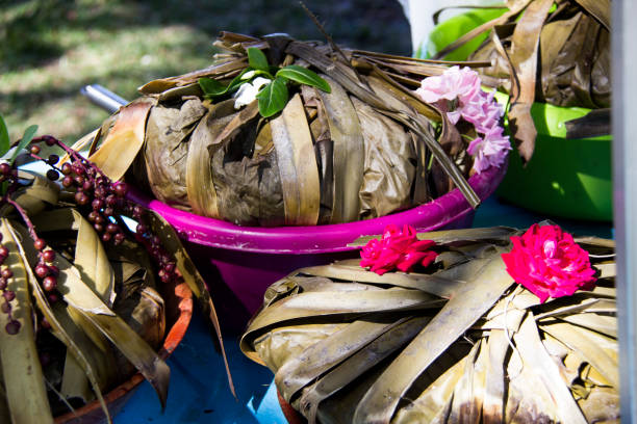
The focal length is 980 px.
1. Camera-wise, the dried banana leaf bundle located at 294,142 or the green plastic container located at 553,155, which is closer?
The dried banana leaf bundle
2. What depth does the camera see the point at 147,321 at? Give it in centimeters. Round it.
76 centimeters
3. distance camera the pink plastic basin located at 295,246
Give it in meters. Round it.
0.81 meters
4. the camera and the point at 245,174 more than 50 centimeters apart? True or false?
True
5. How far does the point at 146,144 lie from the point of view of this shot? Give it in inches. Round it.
34 inches
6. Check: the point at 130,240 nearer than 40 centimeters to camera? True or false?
False
